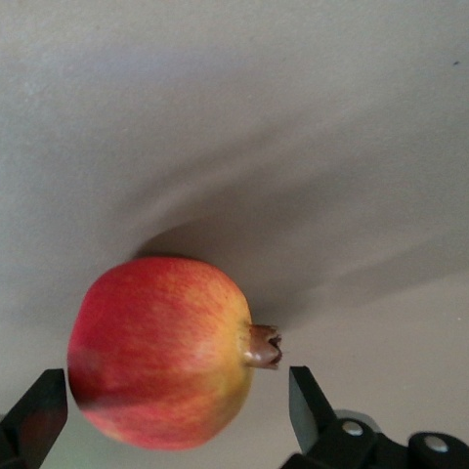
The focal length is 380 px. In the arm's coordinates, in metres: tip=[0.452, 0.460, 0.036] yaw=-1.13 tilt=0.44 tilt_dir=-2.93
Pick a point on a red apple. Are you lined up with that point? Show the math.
Red apple: at (161, 353)
Spot straight below the gripper: (177, 373)
Error right in the picture ≈ -0.001 m
Error up in the picture ≈ 0.035 m
Picture right, in the arm's axes = (cos(yaw), sin(yaw)) = (cos(-1.13), sin(-1.13)) = (0.427, -0.904)
Picture up, in the arm's axes = (-sin(yaw), cos(yaw)) = (0.904, 0.427)
Move = error right × picture right + error up × picture up = -0.001 × (0.427, -0.904) + 0.035 × (0.904, 0.427) = (0.031, 0.016) m
Goal = tip + move = (0.452, 0.460) + (0.031, 0.016) = (0.483, 0.476) m
Distance to move = √(0.031² + 0.016²) = 0.035 m
Lined up (within 0.02 m)? 0.035 ≥ 0.02, so no
